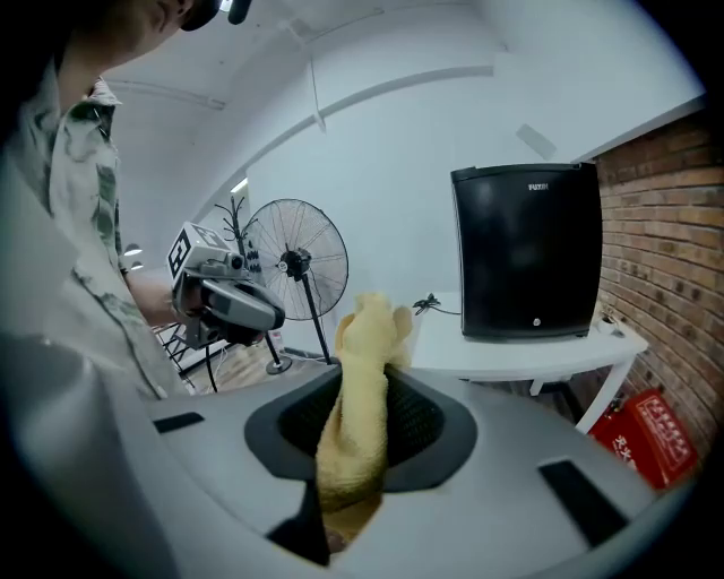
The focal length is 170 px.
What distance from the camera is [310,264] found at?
106.5 cm

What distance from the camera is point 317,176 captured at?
3.792ft

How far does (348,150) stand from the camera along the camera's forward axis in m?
1.015

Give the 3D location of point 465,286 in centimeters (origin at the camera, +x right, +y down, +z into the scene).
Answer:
(27.2, 0.9, 42.3)

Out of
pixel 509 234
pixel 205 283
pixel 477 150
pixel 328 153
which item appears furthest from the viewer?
pixel 328 153

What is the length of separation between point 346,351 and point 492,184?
18.35 inches

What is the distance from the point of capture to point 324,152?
1085 millimetres

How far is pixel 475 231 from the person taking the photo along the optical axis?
370 mm

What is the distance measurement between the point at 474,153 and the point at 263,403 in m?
1.243

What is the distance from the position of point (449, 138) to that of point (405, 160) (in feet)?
0.989

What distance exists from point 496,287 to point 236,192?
2.579m

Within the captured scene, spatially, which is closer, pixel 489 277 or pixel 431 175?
pixel 489 277

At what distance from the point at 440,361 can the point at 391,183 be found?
39.37 inches

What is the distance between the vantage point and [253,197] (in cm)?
148.4

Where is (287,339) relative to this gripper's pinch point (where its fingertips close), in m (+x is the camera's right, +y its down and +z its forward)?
(-0.832, 0.565, 1.621)

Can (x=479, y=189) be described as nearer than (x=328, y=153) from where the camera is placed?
Yes

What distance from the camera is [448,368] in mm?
385

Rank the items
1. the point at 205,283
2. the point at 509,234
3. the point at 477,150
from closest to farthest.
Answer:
the point at 205,283 < the point at 509,234 < the point at 477,150

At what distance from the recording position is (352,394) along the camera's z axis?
8.3 centimetres

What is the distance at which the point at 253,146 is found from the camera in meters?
1.273

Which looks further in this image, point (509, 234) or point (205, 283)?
point (509, 234)

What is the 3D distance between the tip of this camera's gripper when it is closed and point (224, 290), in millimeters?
167

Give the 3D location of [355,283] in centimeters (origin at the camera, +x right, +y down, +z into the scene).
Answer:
(-6.4, -0.1, 123.1)

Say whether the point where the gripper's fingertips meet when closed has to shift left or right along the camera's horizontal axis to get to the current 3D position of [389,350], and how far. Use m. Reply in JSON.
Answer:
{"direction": "right", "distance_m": 0.022}

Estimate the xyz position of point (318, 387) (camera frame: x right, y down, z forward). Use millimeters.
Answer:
(-23, 52, 76)

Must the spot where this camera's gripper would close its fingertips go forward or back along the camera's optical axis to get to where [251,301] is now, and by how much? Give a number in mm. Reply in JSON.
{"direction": "forward", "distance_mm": 61}

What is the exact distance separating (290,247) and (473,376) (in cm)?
108.5
